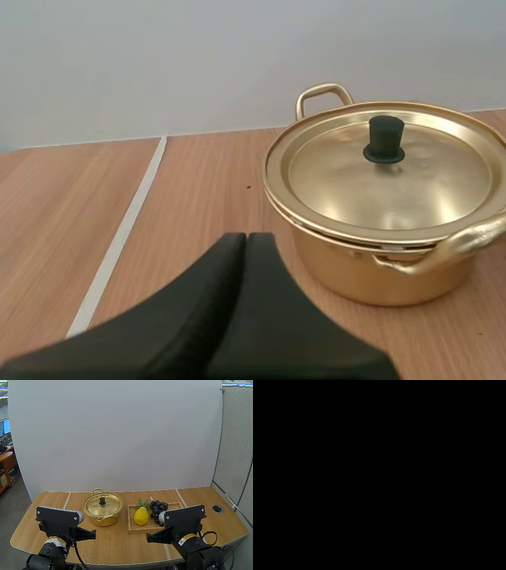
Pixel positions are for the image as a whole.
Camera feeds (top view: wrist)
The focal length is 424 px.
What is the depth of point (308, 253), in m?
0.271
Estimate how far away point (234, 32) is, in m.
0.442
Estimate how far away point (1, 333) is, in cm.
27.5
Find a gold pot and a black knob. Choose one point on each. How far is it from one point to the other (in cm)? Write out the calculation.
Gold pot: at (393, 202), depth ~ 24.3 cm
Black knob: at (383, 140), depth ~ 26.8 cm
Offset in the image plane ~ 3.6 cm
Depth offset = 26.8 - 24.3 = 2.5 cm
Straight-line distance = sqrt(offset in the image plane**2 + depth offset**2) = sqrt(3.6**2 + 2.5**2) = 4.4 cm
